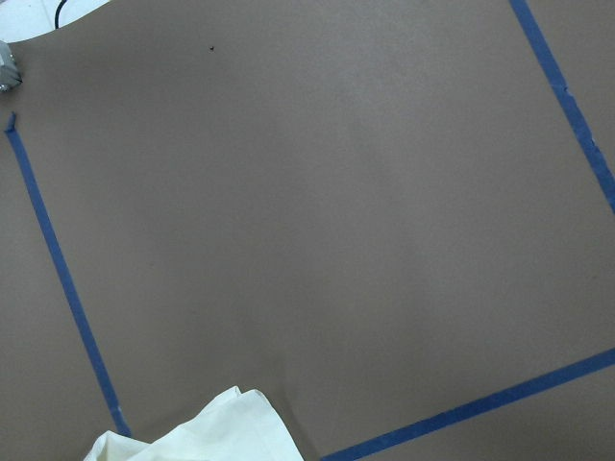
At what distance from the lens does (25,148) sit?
376 millimetres

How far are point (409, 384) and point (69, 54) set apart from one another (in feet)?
1.245

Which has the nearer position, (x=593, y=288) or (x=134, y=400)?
(x=593, y=288)

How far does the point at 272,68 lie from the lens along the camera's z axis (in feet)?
1.124

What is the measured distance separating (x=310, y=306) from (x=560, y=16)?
0.887ft

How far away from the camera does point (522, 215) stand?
30.7 cm

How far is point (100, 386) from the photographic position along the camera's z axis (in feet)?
1.162

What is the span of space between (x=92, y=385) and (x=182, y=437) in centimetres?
8.7

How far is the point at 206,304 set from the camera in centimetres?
34.3

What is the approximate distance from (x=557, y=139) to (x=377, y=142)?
0.123m

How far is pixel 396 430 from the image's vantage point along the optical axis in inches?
12.39

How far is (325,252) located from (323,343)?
0.067m

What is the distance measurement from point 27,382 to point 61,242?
0.119 meters

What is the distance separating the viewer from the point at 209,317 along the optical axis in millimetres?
342

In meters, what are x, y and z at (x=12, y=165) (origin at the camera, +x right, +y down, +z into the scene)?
(-0.252, -0.054, 0.377)

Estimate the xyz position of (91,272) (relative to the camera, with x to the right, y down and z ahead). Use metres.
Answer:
(-0.176, 0.035, 0.360)

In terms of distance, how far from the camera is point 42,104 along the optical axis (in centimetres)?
37.5

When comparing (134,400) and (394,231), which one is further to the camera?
(134,400)

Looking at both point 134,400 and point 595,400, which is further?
point 134,400

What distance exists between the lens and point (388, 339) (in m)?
0.318

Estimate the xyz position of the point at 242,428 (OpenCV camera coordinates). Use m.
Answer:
(-0.049, 0.147, 0.327)
